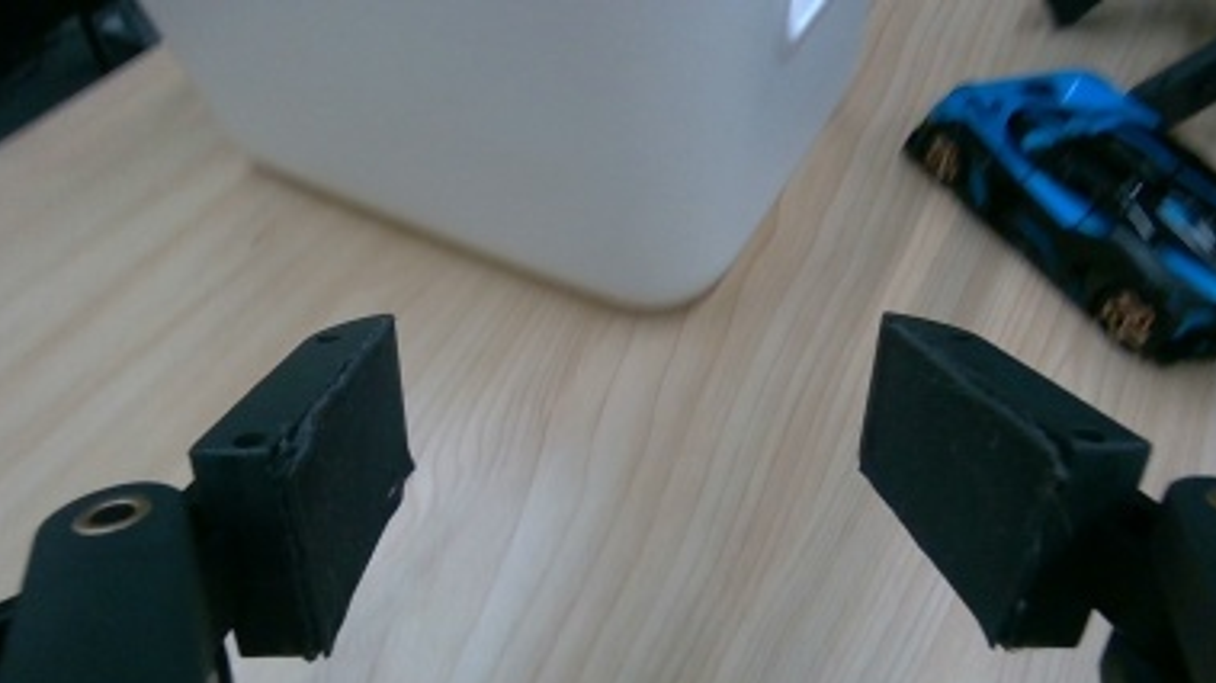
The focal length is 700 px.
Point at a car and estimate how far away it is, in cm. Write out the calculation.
Location: (1143, 229)
Edge pixels: (1053, 277), (1176, 142)
Size in the image = sqrt((1176 - 1053)**2 + (277 - 142)**2) = 183 px
Physical size ~ 5.8 cm
Distance from the camera = focal length * physical size / size in the image = 700 * 5.8 / 183 = 22.2 cm
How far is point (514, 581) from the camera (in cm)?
19.4
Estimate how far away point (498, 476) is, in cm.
21.3
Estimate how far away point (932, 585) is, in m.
0.186
